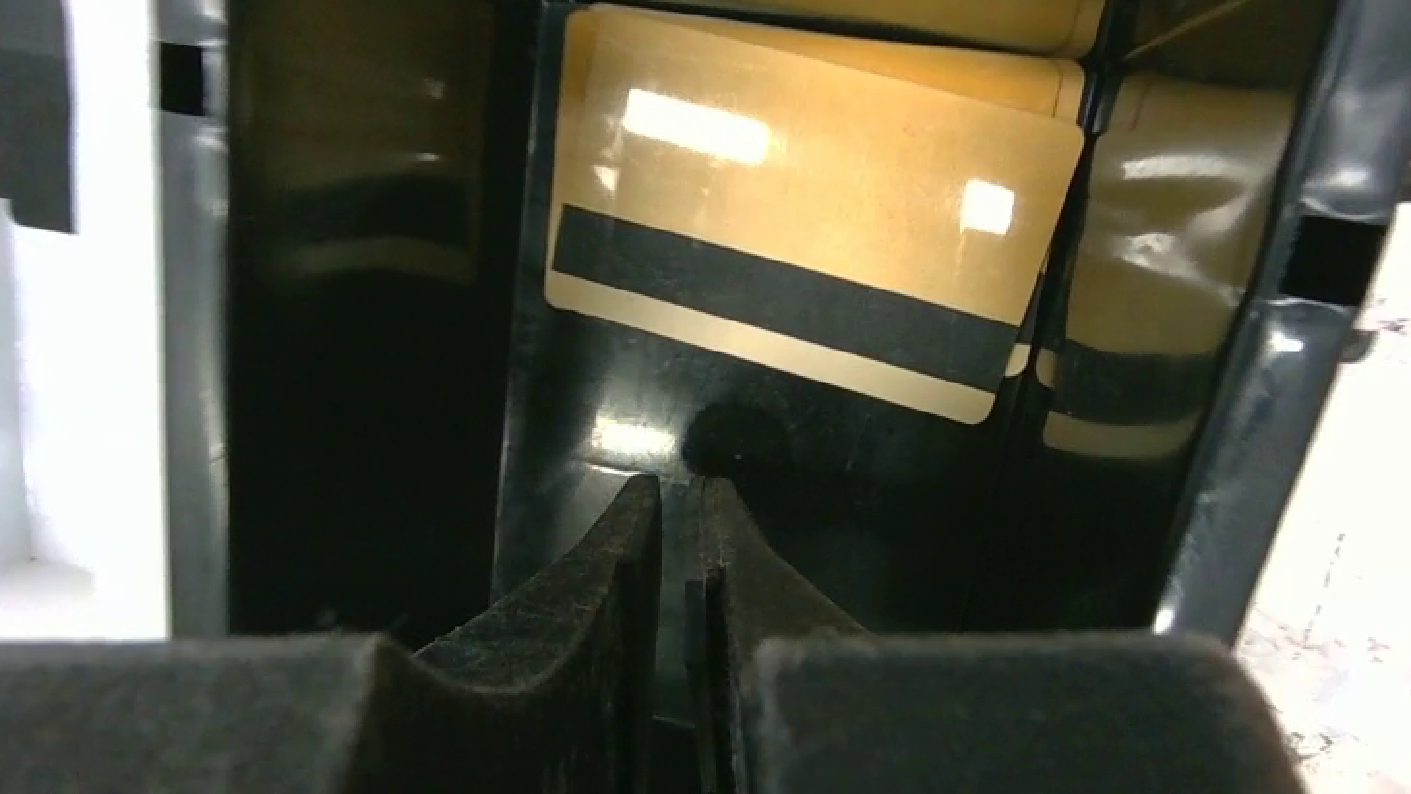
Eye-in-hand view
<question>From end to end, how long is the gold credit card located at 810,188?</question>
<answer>91 mm.</answer>
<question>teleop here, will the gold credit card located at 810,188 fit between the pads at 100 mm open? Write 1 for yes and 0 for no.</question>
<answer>1</answer>
